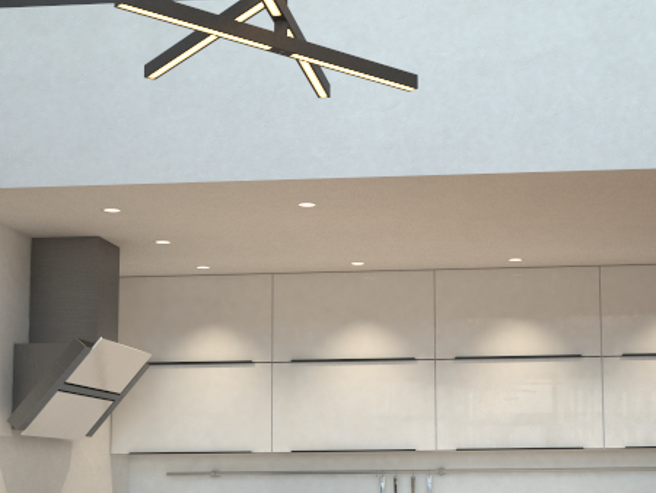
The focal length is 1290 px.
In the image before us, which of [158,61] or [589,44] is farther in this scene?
[589,44]

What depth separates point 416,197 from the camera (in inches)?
200

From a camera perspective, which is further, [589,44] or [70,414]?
[70,414]

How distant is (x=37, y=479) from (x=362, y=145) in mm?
2309

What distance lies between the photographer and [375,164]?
4757mm

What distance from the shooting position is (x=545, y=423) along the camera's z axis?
257 inches

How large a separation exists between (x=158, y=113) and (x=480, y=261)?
2.20 meters

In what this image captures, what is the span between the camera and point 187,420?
684cm

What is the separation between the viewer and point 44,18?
5076mm

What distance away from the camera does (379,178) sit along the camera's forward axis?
4.78 meters

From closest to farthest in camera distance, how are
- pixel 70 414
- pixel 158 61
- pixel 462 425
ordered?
pixel 158 61, pixel 70 414, pixel 462 425

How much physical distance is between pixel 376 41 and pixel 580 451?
2916 mm

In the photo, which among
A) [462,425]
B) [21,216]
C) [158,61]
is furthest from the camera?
[462,425]

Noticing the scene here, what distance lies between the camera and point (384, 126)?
188 inches

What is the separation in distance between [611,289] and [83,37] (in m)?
3.02

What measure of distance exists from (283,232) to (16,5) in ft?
4.83

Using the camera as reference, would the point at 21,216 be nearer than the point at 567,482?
Yes

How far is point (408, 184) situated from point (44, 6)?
155cm

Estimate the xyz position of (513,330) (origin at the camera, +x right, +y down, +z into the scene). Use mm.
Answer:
(963, 433, 6636)

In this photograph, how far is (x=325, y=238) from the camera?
19.5 feet

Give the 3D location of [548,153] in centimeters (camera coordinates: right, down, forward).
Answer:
(80, -33, 466)

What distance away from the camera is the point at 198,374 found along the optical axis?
687cm

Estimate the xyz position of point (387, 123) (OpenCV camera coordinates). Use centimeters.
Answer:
(22, -45, 478)
